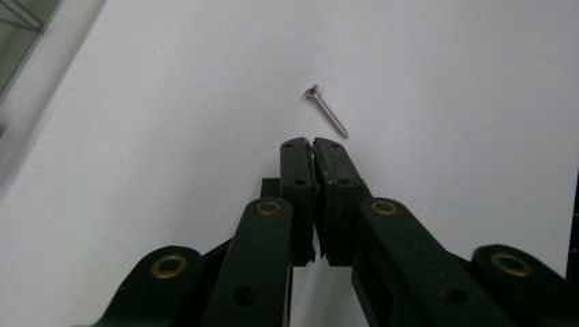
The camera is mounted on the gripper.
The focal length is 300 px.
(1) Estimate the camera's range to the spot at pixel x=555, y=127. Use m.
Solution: 0.12 metres from the camera.
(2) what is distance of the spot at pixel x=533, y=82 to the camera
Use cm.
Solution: Around 12 centimetres.
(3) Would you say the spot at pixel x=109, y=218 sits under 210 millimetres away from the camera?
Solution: yes
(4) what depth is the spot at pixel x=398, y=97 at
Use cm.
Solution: It's roughly 12 centimetres from the lens.
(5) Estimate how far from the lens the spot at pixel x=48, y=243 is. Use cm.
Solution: Maybe 11 centimetres.
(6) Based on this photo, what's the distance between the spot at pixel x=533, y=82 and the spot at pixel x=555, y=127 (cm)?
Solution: About 2 centimetres apart.
